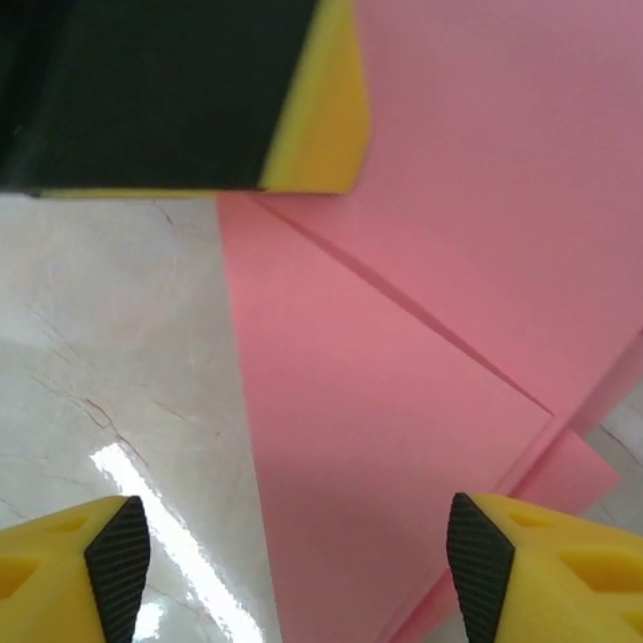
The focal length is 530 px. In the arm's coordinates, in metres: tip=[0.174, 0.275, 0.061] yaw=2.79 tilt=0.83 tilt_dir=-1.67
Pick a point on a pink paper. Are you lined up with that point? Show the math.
Pink paper: at (377, 421)
Where the gripper would land if lowered vertically: (330, 518)
Gap right in the picture ≈ 0.013 m
Gap up in the picture ≈ 0.021 m
Picture right, in the arm's axes = (cos(yaw), sin(yaw)) = (cos(2.79), sin(2.79)) = (-0.939, 0.344)
Picture up, in the arm's axes = (-sin(yaw), cos(yaw)) = (-0.344, -0.939)
Move = gap right × picture right + gap up × picture up = 0.013 × (-0.939, 0.344) + 0.021 × (-0.344, -0.939) = (-0.019, -0.015) m
New position = tip + move = (0.174, 0.275) + (-0.019, -0.015) = (0.155, 0.260) m
Distance to move = √((-0.019)² + (-0.015)²) = 0.024 m
Lined up (within 0.02 m)? 0.024 ≥ 0.02, so no
